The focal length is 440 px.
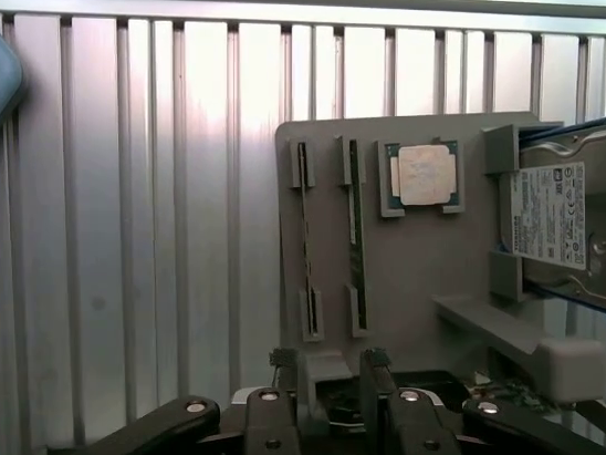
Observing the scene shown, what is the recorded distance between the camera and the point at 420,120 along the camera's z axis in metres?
0.332

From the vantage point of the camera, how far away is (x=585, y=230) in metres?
0.245

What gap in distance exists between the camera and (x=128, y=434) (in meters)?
0.087

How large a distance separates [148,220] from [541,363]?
0.875 feet

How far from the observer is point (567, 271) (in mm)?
262

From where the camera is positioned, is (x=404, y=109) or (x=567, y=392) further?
(x=404, y=109)

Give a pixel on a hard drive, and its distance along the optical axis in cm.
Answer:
(583, 229), 24.7 cm

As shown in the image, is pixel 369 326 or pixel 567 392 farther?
pixel 369 326

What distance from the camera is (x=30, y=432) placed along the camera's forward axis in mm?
323

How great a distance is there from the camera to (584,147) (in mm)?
242

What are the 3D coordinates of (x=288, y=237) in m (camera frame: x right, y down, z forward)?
(-0.011, 0.008, 0.327)

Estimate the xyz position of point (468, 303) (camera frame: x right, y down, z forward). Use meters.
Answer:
(0.125, 0.058, 0.328)

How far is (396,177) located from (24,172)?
0.886 ft

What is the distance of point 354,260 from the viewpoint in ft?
1.066

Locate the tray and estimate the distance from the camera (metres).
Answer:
(424, 278), 0.337 metres

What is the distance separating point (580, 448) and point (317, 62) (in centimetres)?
30.0

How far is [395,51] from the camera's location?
335 millimetres

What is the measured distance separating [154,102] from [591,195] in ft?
0.951

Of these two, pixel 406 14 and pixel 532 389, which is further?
pixel 406 14
